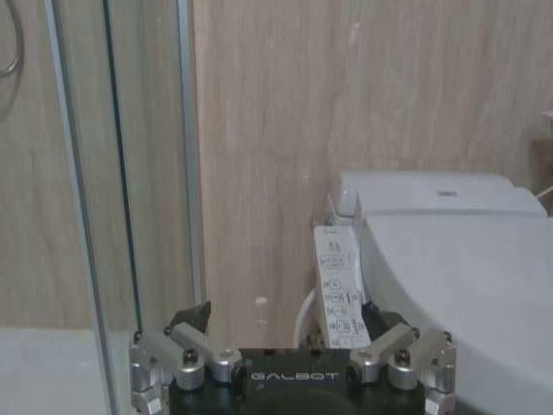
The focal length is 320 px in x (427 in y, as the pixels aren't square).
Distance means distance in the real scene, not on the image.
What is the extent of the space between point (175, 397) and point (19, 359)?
1.081 meters

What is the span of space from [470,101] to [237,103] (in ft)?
1.994

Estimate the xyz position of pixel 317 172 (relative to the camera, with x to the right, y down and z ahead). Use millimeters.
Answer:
(108, -71, 856)

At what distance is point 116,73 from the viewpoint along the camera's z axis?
44.9cm

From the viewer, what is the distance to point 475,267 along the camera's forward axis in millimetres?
506

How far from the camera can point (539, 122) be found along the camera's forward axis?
2.706ft

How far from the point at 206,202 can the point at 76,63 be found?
469 millimetres

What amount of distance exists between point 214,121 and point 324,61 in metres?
0.307

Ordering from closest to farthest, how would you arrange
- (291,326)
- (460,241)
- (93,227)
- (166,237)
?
(93,227), (460,241), (166,237), (291,326)

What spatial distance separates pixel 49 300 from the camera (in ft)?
3.050

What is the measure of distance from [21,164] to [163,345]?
0.970 meters

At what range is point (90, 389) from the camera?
32.96 inches

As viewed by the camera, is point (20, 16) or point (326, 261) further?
point (20, 16)

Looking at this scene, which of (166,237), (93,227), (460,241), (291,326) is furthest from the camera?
(291,326)

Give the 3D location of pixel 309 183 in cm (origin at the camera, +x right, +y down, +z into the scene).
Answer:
(8.7, -5.0, 85.9)

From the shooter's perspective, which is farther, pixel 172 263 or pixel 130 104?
pixel 172 263

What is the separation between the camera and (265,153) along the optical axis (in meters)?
0.842

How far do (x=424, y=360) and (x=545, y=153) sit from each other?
98.1 cm

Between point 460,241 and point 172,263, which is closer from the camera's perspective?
point 460,241

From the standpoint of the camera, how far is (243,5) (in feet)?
2.563

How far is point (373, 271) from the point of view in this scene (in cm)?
53.0

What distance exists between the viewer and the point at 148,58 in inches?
23.92

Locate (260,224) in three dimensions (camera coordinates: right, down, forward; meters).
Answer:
(-0.046, 0.034, 0.869)
